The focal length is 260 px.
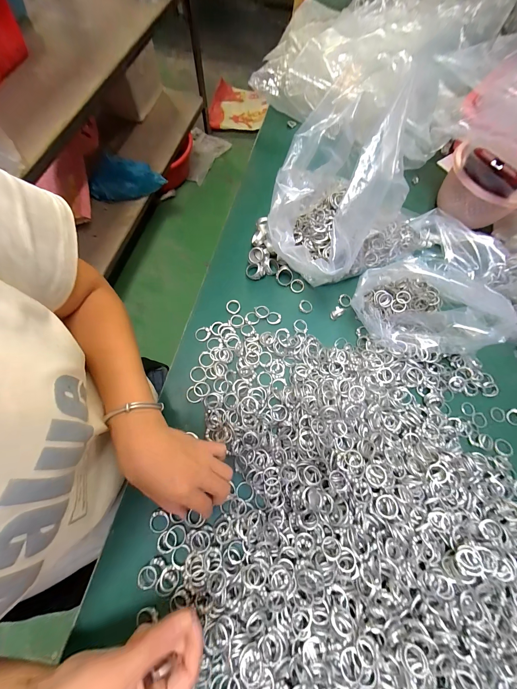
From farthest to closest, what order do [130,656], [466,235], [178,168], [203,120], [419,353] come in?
[203,120]
[178,168]
[466,235]
[419,353]
[130,656]

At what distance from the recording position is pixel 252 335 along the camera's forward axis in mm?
376

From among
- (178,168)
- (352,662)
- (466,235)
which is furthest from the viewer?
(178,168)

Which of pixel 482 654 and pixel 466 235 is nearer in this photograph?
pixel 482 654

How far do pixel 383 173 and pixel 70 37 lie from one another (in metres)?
1.142

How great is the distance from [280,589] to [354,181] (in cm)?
42.8

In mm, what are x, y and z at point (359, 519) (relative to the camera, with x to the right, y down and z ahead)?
(112, 194, 286)

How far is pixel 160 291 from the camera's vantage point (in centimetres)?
128.5

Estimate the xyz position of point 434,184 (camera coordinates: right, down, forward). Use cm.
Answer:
(35.0, -31.9, 51.5)

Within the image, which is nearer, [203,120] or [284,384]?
[284,384]

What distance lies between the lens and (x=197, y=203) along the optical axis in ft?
4.400

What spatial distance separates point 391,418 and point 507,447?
6.42 inches

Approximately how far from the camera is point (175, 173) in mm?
1189

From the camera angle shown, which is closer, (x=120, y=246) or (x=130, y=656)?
(x=130, y=656)

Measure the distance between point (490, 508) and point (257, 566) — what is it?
11.23 inches

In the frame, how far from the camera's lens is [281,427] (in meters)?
0.332

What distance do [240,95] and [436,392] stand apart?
1.785 meters

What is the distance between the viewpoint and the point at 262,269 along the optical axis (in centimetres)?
40.5

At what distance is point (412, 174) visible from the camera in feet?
1.654

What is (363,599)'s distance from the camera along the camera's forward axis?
26.5 cm

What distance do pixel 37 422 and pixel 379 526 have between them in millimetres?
333

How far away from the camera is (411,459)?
311 mm

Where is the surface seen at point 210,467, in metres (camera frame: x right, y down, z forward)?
(-0.051, 0.131, 0.274)
